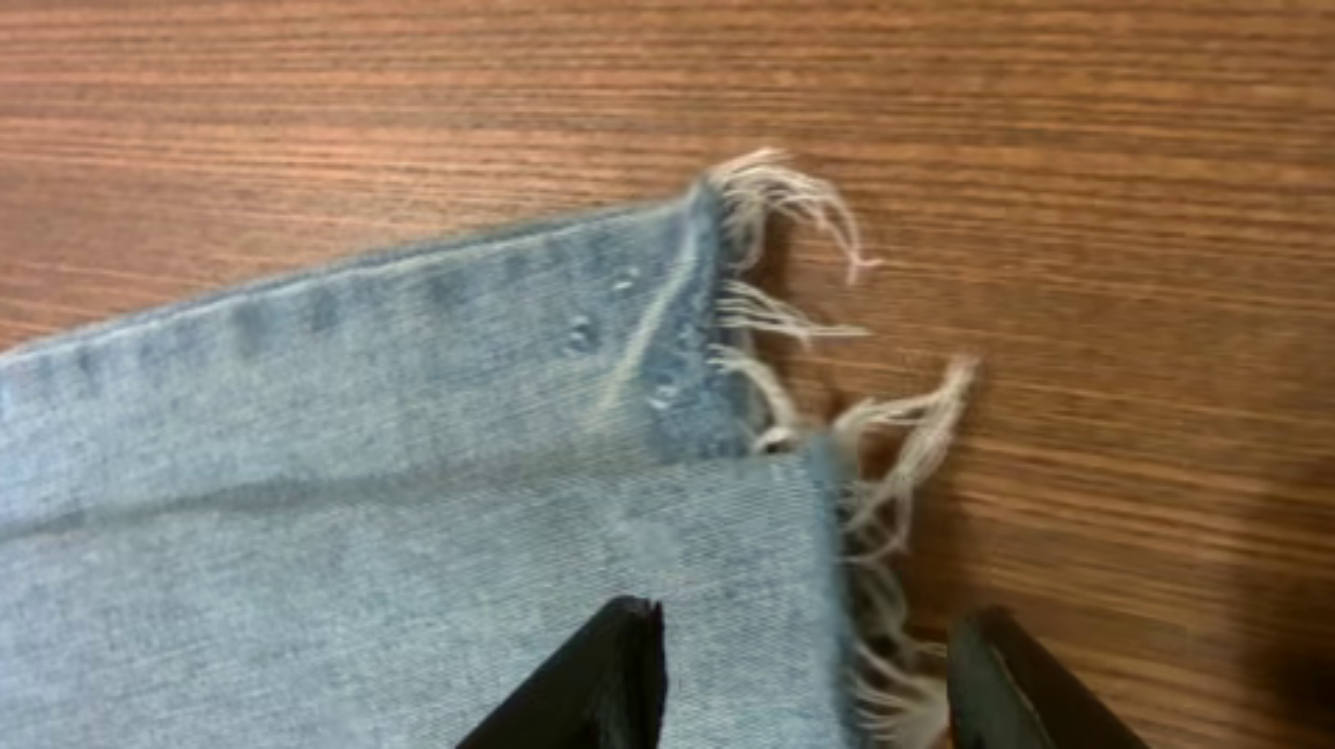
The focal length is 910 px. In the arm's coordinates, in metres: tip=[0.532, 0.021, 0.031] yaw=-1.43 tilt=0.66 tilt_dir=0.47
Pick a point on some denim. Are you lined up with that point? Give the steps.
Denim: pixel (294, 496)
Where the gripper would land, going straight down: (870, 599)
Gap right in the image ≈ -0.106 m
Gap up in the image ≈ 0.014 m
Image right, in the arm's axes = (cos(yaw), sin(yaw)) = (cos(-1.43), sin(-1.43)) = (0.140, -0.990)
Image up, in the arm's axes = (-sin(yaw), cos(yaw)) = (0.990, 0.140)
Move = gap right × image right + gap up × image up = -0.106 × (0.140, -0.990) + 0.014 × (0.990, 0.140) = (-0.001, 0.107) m
New position = tip + move = (0.532, 0.021) + (-0.001, 0.107) = (0.531, 0.128) m
Length of the move = √((-0.001)² + 0.107²) = 0.107 m
Lined up (within 0.02 m)? 0.107 ≥ 0.02, so no
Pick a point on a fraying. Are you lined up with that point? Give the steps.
Fraying: pixel (761, 185)
Where the gripper would land, going straight down: (870, 599)
Gap right in the image ≈ -0.018 m
Gap up in the image ≈ 0.064 m
Image right, in the arm's axes = (cos(yaw), sin(yaw)) = (cos(-1.43), sin(-1.43)) = (0.140, -0.990)
Image up, in the arm's axes = (-sin(yaw), cos(yaw)) = (0.990, 0.140)
Move = gap right × image right + gap up × image up = -0.018 × (0.140, -0.990) + 0.064 × (0.990, 0.140) = (0.061, 0.027) m
New position = tip + move = (0.532, 0.021) + (0.061, 0.027) = (0.593, 0.048) m
Length of the move = √(0.061² + 0.027²) = 0.067 m
Lined up (within 0.02 m)? 0.067 ≥ 0.02, so no
